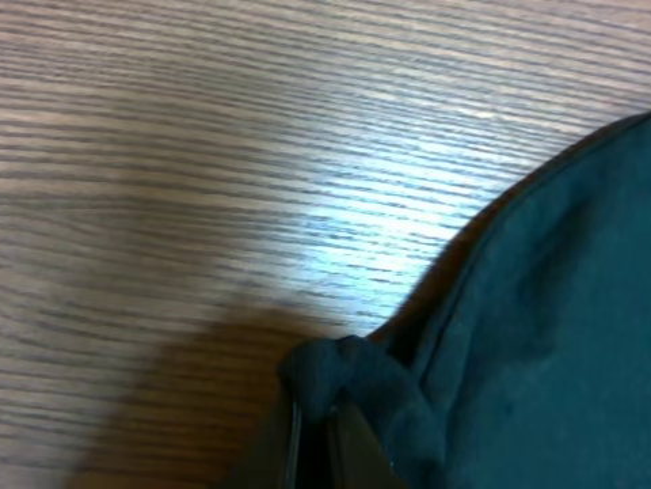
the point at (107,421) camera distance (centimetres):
13.4
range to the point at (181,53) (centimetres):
13.5
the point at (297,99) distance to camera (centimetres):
13.9
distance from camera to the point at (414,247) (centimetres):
14.4
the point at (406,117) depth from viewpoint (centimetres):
14.3
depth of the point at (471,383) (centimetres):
13.9
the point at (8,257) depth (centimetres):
13.0
